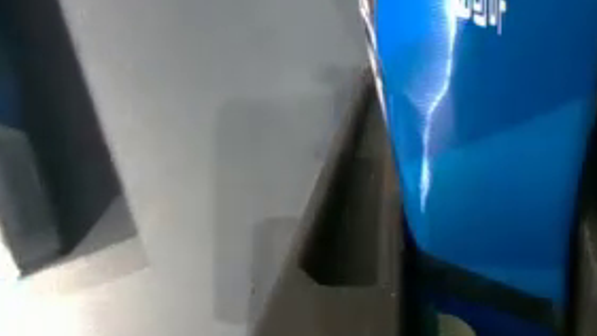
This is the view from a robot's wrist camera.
A straight line from the spot at pixel <493, 264> to the box at <481, 37> would be 3 cm long.
The straight-line distance between the spot at pixel <538, 13> and the spot at pixel <428, 286> is 4 cm.
The spot at pixel <453, 49> and the spot at pixel <18, 183> are 11 cm apart.
Looking through the camera, the box at <481, 37> is about 8 cm away.
The z-distance from the camera to the spot at pixel <538, 13> is 8 cm.
